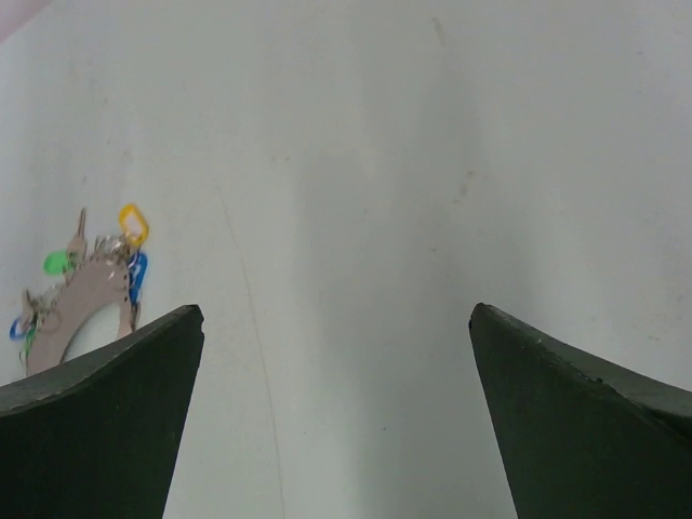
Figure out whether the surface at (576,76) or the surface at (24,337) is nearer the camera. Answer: Pretty sure it's the surface at (576,76).
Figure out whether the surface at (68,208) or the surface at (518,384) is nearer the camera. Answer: Pretty sure it's the surface at (518,384).
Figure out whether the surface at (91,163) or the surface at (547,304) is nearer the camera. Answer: Pretty sure it's the surface at (547,304).
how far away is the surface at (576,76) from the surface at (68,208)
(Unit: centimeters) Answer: The distance is about 47.0 centimetres.
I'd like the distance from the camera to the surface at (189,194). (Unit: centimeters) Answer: 39.6 centimetres from the camera.
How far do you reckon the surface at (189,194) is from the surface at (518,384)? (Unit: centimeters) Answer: The distance is about 34.5 centimetres.
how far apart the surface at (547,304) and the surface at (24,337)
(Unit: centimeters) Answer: Roughly 49.1 centimetres in a straight line.
